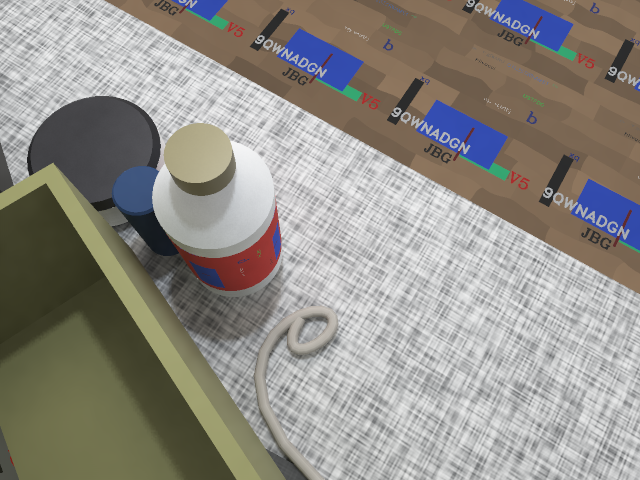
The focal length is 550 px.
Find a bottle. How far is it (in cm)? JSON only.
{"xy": [219, 210], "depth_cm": 25.9}
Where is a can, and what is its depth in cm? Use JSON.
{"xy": [97, 147], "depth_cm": 35.5}
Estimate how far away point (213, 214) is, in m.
0.259
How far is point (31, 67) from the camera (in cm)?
41.7
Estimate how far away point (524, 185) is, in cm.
121.3
